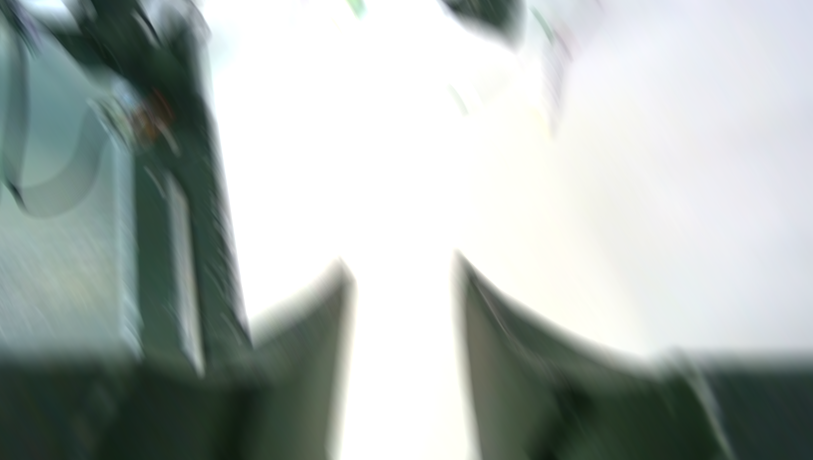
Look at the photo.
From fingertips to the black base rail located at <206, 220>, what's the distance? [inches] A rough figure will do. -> 14
